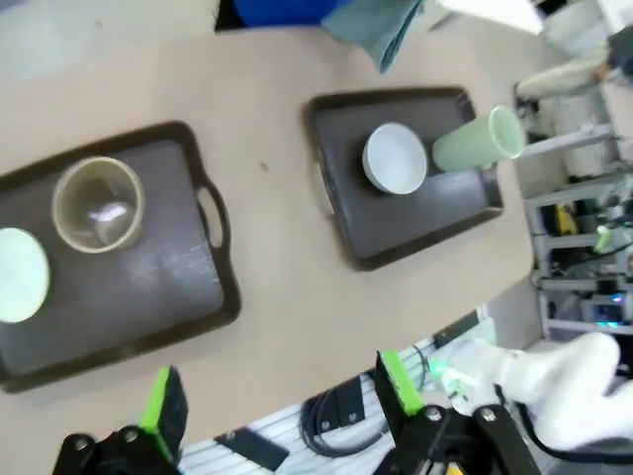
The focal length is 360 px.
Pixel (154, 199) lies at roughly 45.6 cm from the camera.
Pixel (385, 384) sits 12.4 cm from the camera.
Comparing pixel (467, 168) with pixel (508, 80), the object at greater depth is pixel (508, 80).
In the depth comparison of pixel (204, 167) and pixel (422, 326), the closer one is pixel (204, 167).
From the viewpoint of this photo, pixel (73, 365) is 39.0 cm away.
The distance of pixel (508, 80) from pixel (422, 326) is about 240.2 cm.
